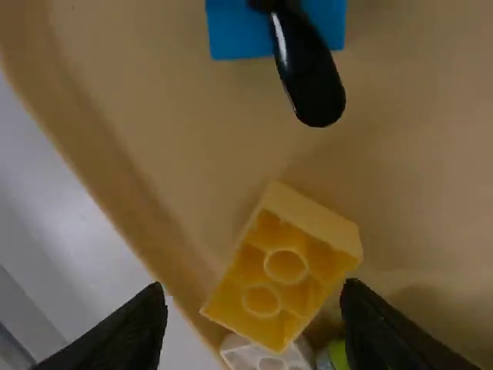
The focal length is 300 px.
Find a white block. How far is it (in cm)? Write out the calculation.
Location: (262, 356)
Edges: (220, 351), (311, 351)
Size in the image = 311 - 220 = 91 px
Physical size: about 3.7 cm
Distance from the camera = focal length * physical size / size in the image = 300 * 3.7 / 91 = 12.2 cm
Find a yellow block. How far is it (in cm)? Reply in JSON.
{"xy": [285, 266], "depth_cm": 9.5}
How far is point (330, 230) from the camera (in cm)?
9.1
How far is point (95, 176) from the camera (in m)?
0.11
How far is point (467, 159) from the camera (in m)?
0.09
